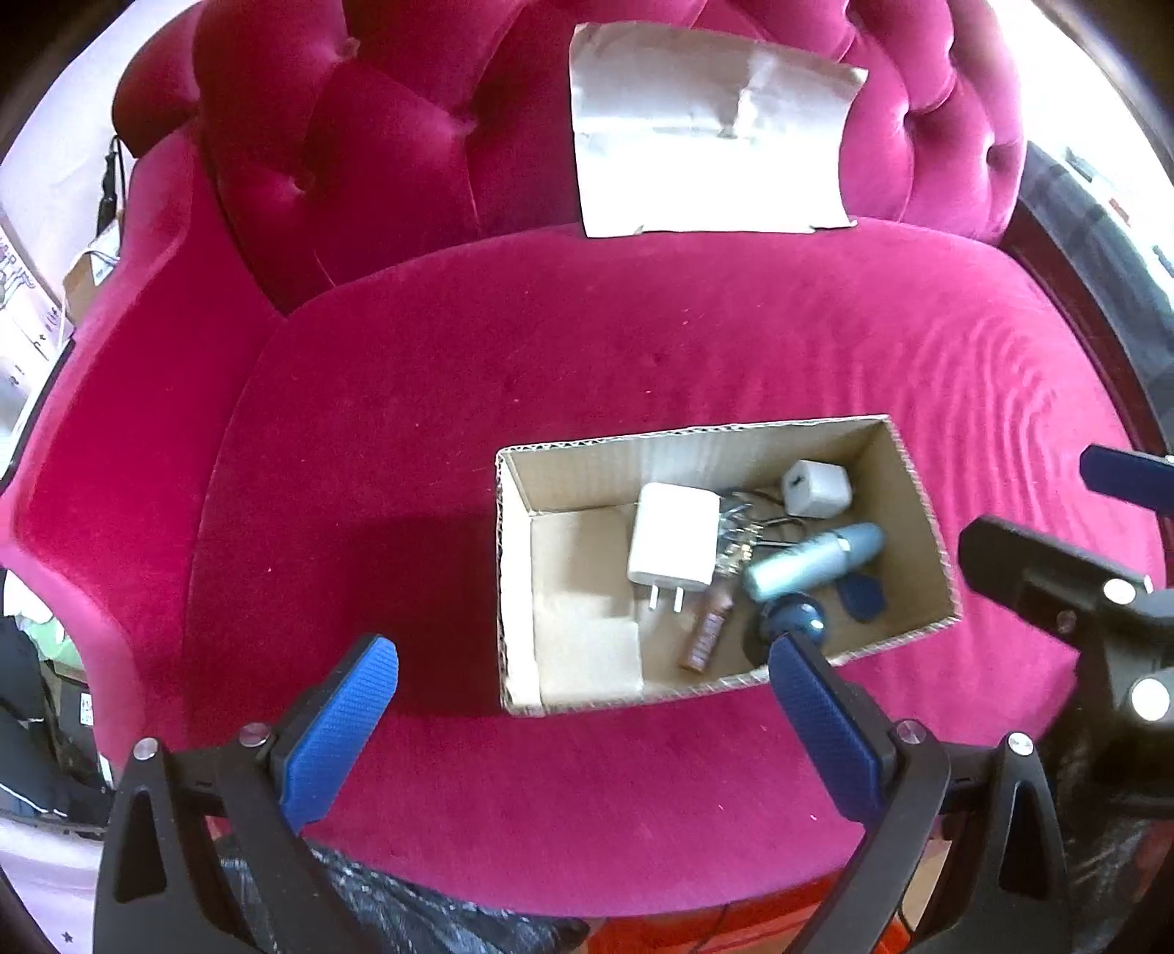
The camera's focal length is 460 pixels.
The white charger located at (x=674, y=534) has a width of 4.3 centimetres.
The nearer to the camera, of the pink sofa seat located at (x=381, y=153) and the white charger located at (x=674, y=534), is the white charger.
